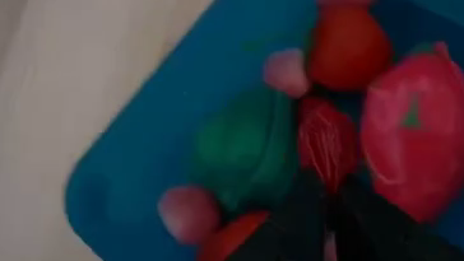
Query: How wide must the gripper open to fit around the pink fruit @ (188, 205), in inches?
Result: 0.9 in
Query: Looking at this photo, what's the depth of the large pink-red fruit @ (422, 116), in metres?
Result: 0.151 m
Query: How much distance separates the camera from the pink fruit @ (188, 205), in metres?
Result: 0.174 m
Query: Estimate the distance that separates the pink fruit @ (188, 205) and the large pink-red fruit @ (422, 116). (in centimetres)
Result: 10.1 cm
